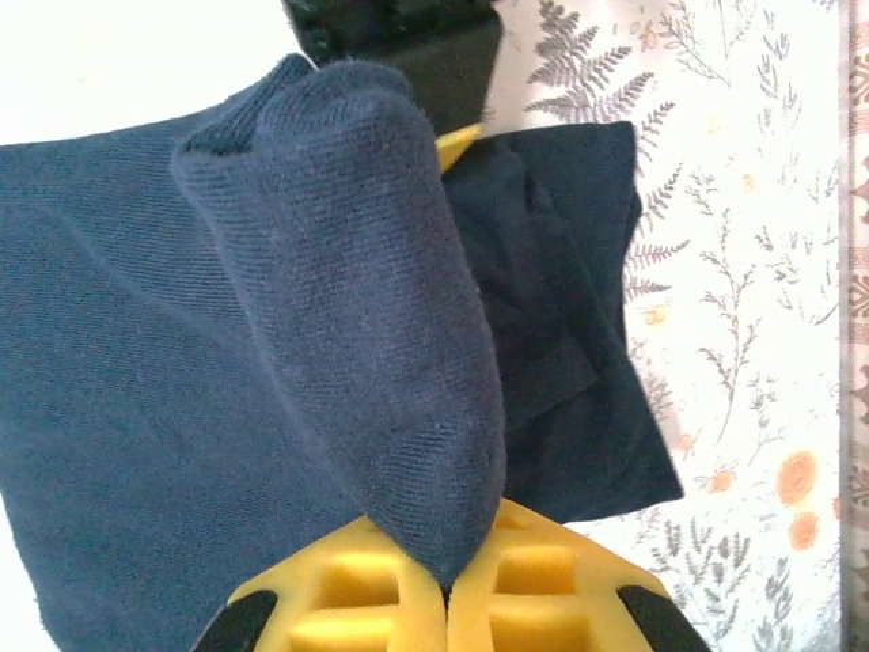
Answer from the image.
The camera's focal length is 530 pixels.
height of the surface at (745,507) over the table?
about 0.0 centimeters
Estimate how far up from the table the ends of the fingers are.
about 14.4 centimeters
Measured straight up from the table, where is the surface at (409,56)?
about 6.7 centimeters
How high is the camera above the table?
about 22.6 centimeters
